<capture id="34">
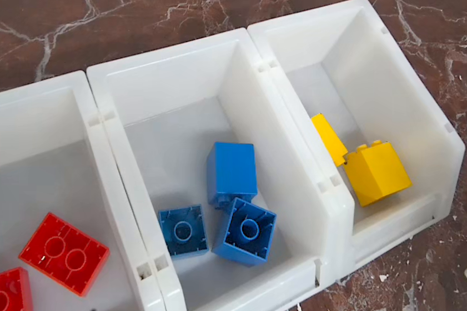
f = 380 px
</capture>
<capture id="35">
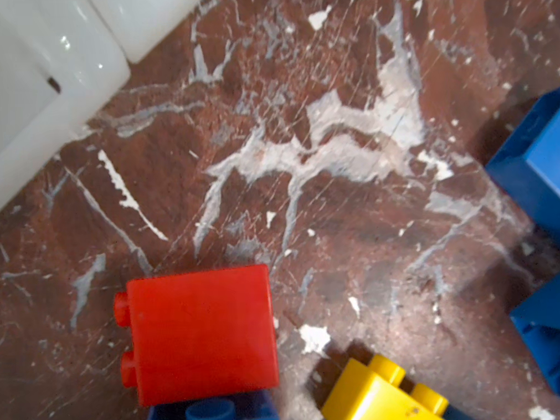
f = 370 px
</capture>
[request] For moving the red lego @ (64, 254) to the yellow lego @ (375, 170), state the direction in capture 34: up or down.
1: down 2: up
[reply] 2
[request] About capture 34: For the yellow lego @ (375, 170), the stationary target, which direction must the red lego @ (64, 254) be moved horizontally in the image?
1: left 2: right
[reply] 2
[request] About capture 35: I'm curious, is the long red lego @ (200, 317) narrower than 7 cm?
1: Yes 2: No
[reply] 1
